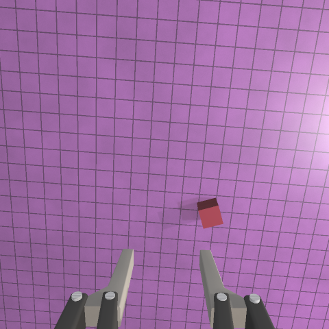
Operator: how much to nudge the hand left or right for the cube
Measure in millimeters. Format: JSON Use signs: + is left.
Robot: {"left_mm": -49}
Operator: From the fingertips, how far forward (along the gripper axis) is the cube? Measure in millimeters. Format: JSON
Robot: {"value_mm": 146}
